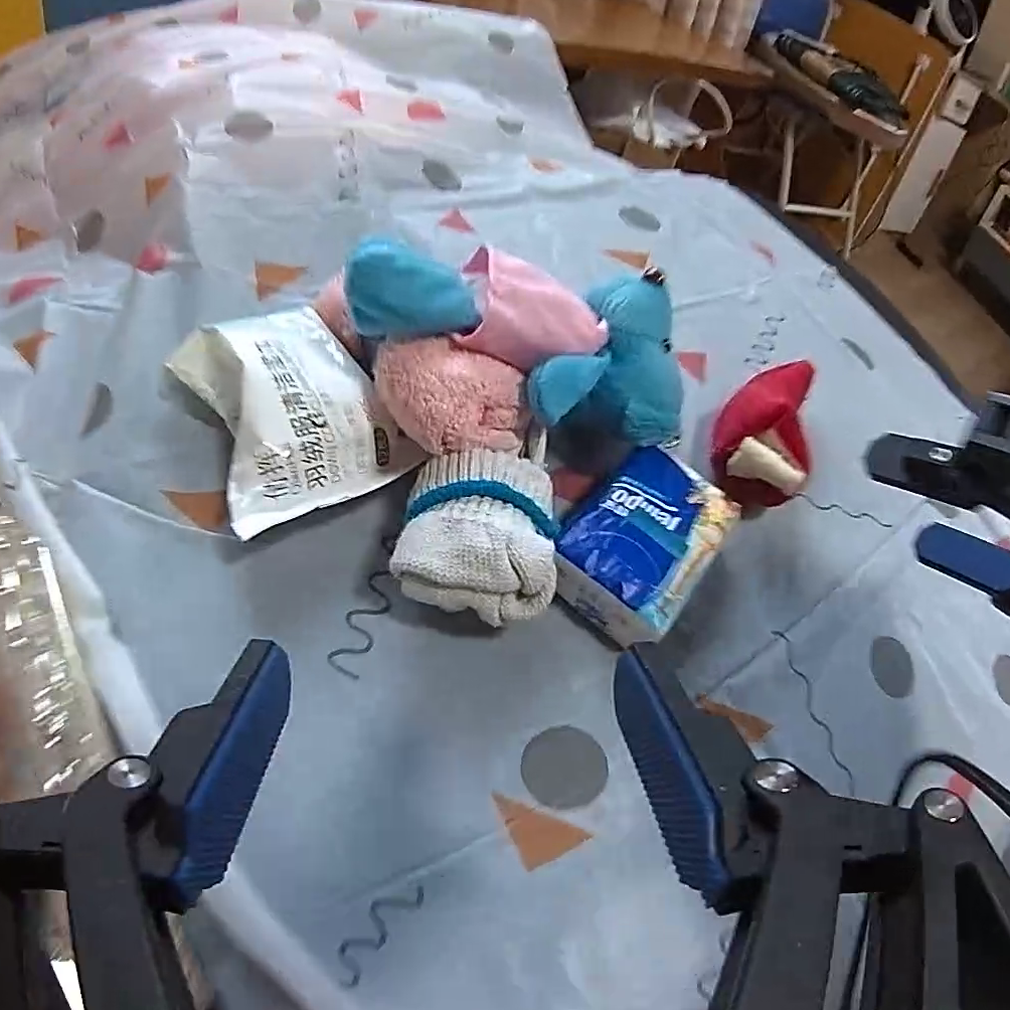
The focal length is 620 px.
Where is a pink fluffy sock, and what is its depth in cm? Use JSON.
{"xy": [445, 407], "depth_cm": 21.4}
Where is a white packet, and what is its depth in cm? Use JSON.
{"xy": [295, 427], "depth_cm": 22.7}
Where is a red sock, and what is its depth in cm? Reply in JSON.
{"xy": [763, 427], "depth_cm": 25.4}
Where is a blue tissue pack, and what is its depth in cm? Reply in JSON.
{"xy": [643, 541], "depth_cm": 22.3}
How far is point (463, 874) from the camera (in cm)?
17.2
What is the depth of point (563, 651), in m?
0.22
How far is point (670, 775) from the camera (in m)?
0.08
